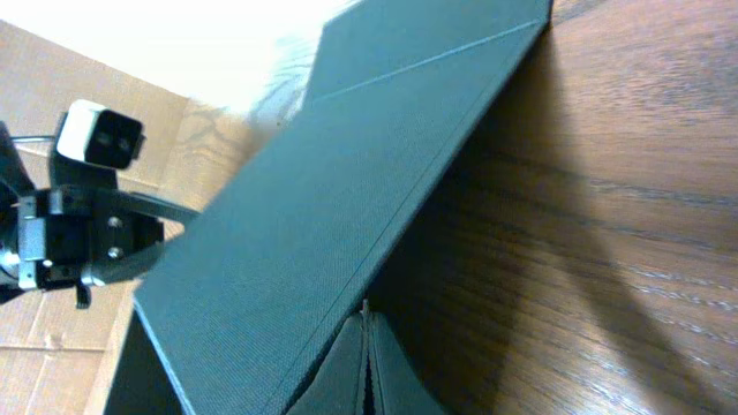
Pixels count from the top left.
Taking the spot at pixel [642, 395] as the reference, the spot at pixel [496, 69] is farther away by 2 inches.
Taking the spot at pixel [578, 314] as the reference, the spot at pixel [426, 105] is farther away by 2 inches.
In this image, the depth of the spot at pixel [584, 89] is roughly 5 inches.
